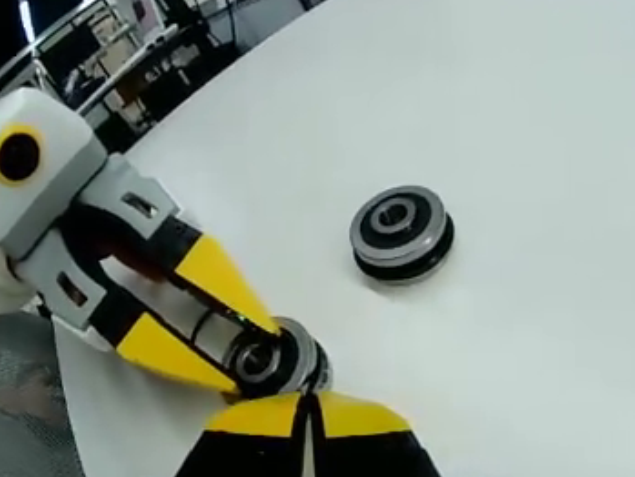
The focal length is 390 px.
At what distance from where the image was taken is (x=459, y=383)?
11.5 centimetres

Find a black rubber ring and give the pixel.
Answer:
[275, 355]

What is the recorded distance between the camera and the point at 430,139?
21.2cm

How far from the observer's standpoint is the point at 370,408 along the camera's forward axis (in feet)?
0.316

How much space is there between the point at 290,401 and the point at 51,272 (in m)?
0.113

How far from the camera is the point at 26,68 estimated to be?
13.184ft

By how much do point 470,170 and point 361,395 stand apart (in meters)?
0.119

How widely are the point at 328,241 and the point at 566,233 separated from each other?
0.113 meters

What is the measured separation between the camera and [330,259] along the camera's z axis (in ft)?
0.605

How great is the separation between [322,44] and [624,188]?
1.371 feet

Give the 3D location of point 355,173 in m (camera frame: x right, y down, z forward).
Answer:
(0.023, -0.038, 0.223)

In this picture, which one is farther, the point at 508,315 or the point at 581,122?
the point at 581,122

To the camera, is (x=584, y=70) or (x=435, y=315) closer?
(x=435, y=315)

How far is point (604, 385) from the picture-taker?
0.088m

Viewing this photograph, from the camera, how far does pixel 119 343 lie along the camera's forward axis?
132mm

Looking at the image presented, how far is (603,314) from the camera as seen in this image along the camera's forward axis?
0.336 ft

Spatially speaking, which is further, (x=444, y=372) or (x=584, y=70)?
(x=584, y=70)

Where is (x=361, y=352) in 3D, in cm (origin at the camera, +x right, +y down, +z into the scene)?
(1.7, 4.3, 14.2)
